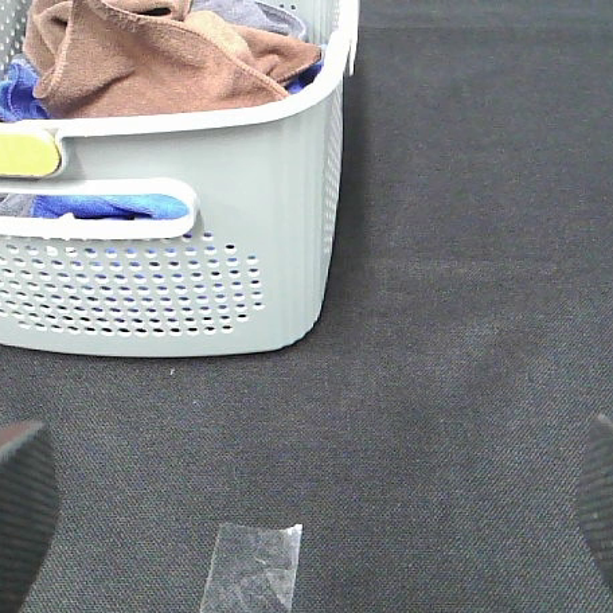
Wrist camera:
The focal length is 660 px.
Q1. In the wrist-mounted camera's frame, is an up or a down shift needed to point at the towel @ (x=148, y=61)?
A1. up

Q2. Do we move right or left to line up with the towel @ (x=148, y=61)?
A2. left

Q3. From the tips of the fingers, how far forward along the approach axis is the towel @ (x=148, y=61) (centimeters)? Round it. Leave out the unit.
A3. 39

